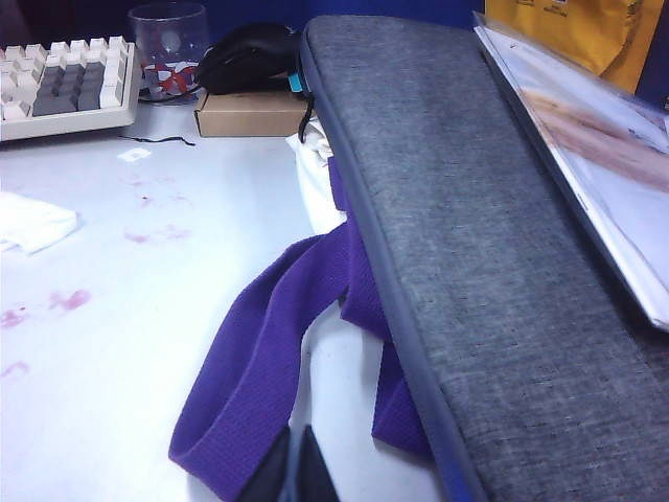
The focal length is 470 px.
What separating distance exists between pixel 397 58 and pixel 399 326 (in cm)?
23.8

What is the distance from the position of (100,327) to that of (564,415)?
0.25 m

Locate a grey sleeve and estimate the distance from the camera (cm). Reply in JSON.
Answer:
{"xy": [470, 240], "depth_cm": 22.0}

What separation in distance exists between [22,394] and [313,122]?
0.788 feet

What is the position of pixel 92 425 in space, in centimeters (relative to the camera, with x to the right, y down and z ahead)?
(-12.4, 8.8, 23.8)

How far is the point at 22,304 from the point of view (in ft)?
0.99

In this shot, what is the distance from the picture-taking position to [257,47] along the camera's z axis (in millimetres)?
468

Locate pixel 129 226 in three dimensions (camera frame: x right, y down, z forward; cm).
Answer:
(-16.2, -1.8, 36.5)

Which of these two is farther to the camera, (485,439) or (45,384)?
(45,384)

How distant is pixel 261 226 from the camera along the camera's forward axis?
368mm

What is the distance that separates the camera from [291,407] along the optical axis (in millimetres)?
223

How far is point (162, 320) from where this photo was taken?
0.29 meters

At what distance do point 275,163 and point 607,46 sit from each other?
1.042 ft

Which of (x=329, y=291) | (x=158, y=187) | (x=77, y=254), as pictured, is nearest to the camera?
(x=329, y=291)

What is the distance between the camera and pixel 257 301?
28.7 centimetres

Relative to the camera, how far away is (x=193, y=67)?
20.91 inches

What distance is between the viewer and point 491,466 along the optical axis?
0.455ft

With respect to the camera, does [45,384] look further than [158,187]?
No
